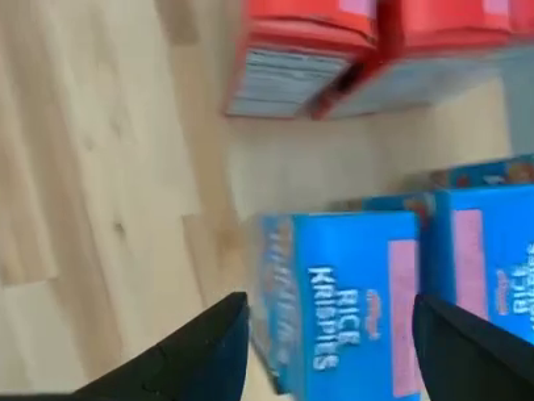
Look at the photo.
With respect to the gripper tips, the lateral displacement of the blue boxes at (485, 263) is 0.057 m right.
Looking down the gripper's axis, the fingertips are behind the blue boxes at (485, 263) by 0.039 m.
